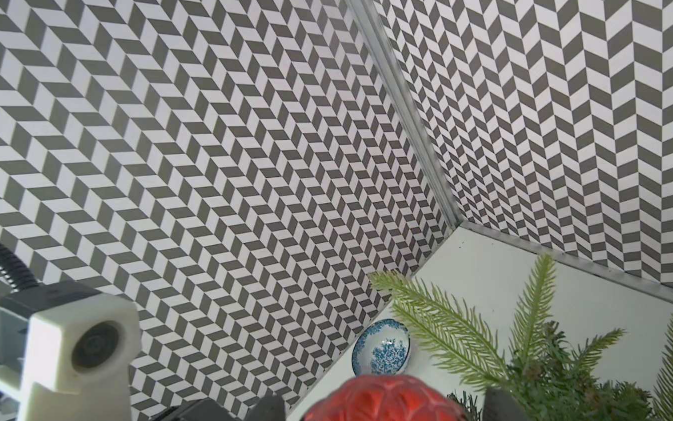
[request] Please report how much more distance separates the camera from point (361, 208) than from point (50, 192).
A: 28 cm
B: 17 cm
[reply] A
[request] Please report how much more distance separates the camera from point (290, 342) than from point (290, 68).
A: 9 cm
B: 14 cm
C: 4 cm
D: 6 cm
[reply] B
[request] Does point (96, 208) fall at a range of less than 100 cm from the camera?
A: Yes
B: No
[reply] A
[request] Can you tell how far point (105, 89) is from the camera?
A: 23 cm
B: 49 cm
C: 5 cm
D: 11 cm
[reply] B
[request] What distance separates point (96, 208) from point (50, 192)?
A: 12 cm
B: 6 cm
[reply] B
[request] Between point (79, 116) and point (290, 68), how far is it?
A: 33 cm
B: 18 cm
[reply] A
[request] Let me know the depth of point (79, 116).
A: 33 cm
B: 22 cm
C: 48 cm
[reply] C
